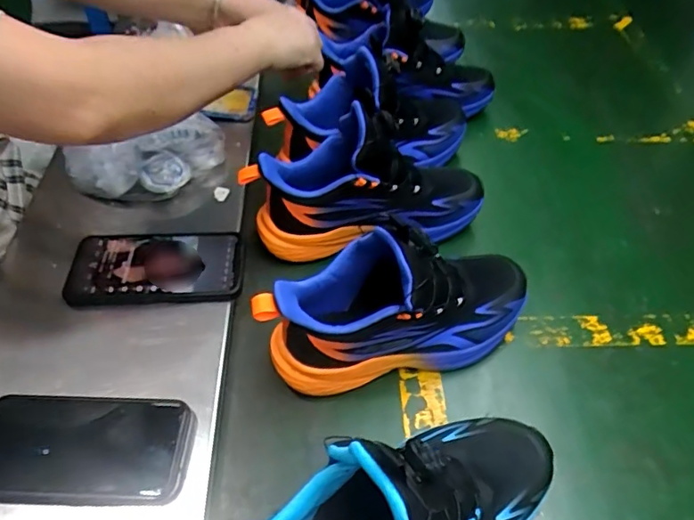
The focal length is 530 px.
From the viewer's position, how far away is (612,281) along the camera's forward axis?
56.2 cm

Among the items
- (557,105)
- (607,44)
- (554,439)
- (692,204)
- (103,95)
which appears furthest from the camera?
(607,44)

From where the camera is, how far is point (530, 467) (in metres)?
0.384

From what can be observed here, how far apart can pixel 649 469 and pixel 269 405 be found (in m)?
0.321

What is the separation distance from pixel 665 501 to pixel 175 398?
400 millimetres

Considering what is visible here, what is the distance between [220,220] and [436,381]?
306mm

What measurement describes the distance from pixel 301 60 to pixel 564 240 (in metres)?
0.352

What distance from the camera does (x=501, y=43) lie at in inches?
34.61

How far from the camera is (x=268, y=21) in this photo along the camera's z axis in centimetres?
58.7

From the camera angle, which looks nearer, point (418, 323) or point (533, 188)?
point (418, 323)

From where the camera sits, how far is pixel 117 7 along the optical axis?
0.701 metres

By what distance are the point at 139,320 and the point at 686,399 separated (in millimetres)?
500

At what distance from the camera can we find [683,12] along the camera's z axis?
1.216 meters

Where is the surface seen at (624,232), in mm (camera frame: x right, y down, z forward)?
(317, -31, 609)

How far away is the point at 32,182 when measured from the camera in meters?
0.706

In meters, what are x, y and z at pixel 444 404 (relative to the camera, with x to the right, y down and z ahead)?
(0.086, 0.129, 0.474)

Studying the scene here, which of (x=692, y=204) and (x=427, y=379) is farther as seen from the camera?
(x=692, y=204)

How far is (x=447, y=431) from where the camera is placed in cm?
40.7

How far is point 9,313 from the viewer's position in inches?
24.71

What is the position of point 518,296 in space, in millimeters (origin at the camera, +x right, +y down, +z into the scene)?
(158, 33, 493)

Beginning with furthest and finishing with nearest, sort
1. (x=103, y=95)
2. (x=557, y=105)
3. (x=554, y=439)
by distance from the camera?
1. (x=557, y=105)
2. (x=554, y=439)
3. (x=103, y=95)

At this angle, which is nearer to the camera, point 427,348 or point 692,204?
point 427,348

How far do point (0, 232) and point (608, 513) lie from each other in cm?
65.3
